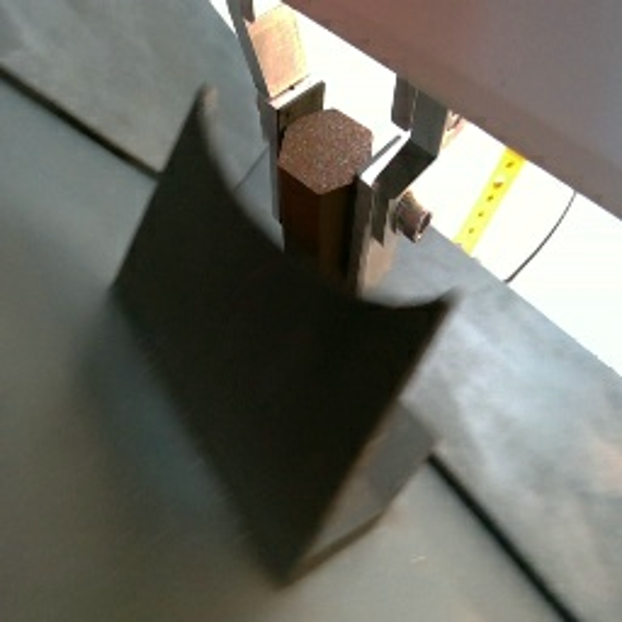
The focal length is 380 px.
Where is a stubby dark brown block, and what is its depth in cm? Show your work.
Pixel: (321, 154)
Edge pixels: (279, 182), (353, 197)
Span in the image = √((353 − 279)² + (197 − 182)²) = 76 px
Real span ≈ 2.4 cm
Depth = focal length × real span ÷ span in the image = 380 × 2.4 ÷ 76 = 12.0 cm
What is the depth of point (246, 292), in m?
0.125
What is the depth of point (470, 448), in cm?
30.3
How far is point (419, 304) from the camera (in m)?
0.096
